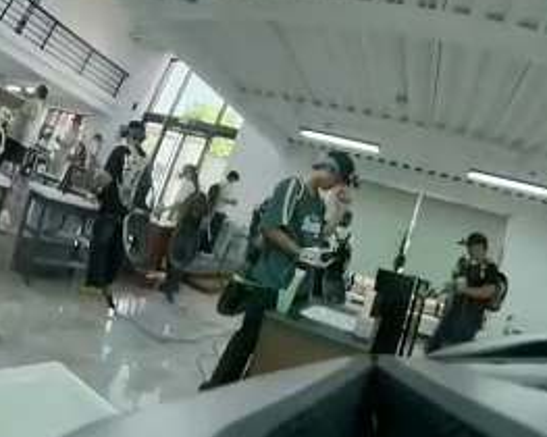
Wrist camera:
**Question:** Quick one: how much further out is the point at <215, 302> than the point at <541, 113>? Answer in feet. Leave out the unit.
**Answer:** 6.4

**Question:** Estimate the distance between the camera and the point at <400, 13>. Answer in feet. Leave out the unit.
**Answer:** 5.9

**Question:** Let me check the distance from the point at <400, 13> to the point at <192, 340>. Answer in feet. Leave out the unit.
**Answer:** 9.9

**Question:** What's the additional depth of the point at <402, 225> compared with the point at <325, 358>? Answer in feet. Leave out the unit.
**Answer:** 9.8

